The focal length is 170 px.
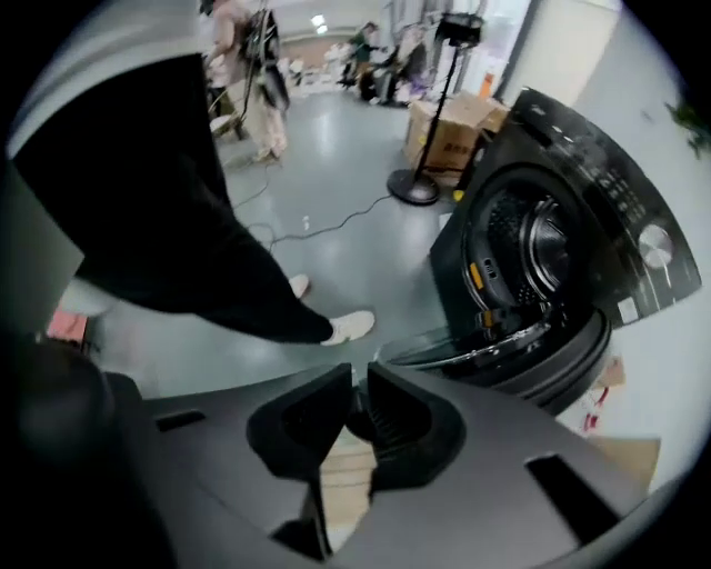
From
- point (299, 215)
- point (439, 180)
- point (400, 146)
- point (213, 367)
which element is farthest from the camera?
point (400, 146)

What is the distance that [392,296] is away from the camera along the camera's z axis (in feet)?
2.772

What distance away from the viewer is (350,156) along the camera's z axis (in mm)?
1332

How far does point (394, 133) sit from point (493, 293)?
2.095 m

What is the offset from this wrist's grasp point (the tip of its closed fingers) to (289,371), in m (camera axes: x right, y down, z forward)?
(-0.303, 0.357, 0.580)

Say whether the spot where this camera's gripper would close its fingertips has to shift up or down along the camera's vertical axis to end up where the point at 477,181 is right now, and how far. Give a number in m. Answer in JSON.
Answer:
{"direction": "up", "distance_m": 0.403}

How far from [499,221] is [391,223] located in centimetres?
64.7

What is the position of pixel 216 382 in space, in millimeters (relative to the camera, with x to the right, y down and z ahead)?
(-722, 515, 632)

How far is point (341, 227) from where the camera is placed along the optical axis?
1.006 meters

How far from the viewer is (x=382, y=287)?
2.828 ft

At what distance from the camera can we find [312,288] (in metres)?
0.855

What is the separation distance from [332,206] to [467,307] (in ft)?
3.235

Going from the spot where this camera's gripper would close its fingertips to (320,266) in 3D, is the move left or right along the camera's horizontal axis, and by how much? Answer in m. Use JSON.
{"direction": "left", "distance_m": 0.193}

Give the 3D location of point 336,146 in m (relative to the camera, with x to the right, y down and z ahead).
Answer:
(-0.211, -1.367, 1.410)

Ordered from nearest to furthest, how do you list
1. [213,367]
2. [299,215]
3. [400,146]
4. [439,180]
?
[213,367], [299,215], [439,180], [400,146]

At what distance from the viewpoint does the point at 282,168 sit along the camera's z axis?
1.260 meters

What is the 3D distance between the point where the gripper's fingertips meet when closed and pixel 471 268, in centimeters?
66.4

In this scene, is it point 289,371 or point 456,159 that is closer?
point 289,371

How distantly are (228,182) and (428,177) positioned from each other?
178.5 centimetres

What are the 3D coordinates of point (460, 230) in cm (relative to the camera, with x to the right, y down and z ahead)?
(42.4, -21.2, 61.1)

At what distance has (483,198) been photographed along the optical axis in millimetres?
462

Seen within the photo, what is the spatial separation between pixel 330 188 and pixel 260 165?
0.870 metres

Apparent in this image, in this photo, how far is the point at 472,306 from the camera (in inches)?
22.50

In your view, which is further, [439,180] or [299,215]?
[439,180]

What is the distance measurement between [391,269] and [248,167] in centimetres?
170.0

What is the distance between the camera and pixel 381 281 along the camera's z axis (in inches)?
34.40

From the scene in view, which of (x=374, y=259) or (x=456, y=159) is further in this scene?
(x=456, y=159)
